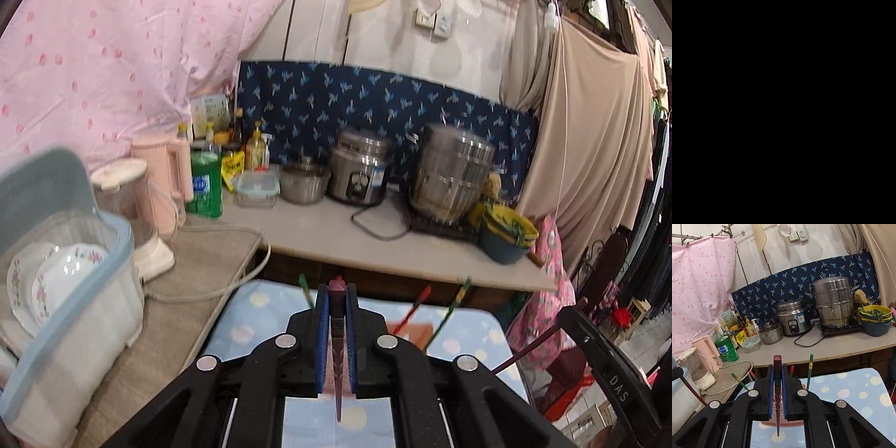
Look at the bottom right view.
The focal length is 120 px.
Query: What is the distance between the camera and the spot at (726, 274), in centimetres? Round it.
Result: Roughly 106 cm.
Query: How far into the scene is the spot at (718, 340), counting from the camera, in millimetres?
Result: Approximately 806 mm.
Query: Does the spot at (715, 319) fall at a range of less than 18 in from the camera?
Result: no
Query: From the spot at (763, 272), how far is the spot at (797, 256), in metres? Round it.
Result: Around 0.39 m, point to point.
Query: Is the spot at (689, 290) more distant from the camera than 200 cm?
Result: no
